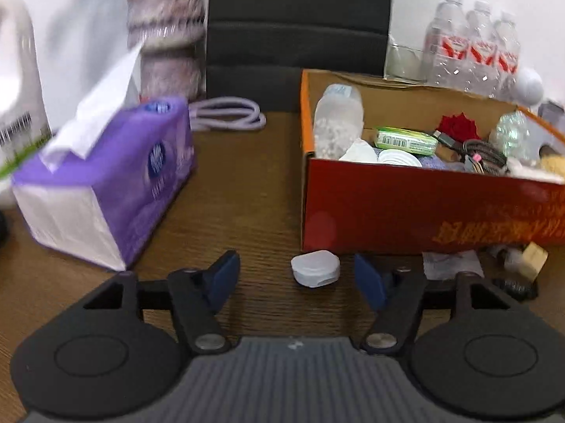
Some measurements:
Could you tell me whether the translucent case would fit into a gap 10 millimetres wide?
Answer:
No
